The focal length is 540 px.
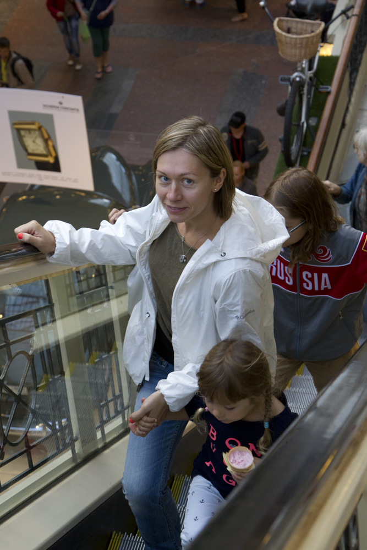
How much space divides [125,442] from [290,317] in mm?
1017

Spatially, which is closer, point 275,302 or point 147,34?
point 275,302

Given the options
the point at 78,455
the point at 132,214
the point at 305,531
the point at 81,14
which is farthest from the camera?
the point at 81,14

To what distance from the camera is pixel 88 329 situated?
251 cm

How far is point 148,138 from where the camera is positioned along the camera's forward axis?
9078 mm

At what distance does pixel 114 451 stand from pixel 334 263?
134cm

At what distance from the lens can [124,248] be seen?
6.61 feet

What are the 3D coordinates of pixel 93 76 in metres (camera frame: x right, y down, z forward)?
(-1.63, -3.61, 9.85)

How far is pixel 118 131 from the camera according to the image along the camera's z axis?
9266 mm

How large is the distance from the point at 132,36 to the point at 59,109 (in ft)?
19.4

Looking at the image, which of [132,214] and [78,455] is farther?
[78,455]

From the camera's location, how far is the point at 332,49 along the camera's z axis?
681 cm

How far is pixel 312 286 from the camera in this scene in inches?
86.4

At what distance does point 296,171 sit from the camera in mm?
2055

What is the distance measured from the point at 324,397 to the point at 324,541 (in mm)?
326

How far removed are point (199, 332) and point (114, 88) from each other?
8717 mm

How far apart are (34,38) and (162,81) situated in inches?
101

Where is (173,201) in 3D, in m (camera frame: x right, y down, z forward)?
(-0.03, -0.23, 1.72)

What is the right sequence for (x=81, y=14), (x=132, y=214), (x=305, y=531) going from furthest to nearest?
(x=81, y=14) → (x=132, y=214) → (x=305, y=531)

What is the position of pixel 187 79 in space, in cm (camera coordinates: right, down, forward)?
(8, -349, 967)

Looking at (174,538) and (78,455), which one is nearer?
(174,538)

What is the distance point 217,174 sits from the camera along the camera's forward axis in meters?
1.74

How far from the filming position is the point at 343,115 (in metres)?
5.89
